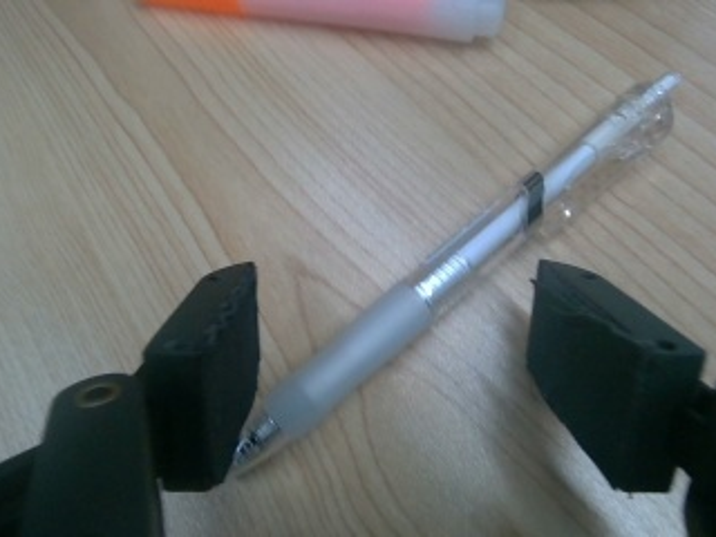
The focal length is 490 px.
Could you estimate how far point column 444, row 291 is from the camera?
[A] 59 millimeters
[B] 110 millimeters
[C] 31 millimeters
[B] 110 millimeters
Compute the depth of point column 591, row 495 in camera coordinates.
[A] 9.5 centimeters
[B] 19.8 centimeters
[A] 9.5 centimeters
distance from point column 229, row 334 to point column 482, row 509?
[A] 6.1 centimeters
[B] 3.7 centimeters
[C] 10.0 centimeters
[A] 6.1 centimeters
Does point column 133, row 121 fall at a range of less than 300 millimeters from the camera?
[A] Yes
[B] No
[A] Yes
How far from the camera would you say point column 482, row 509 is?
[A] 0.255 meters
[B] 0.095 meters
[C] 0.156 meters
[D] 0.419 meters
[B] 0.095 meters
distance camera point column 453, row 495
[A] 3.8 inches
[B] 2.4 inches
[A] 3.8 inches
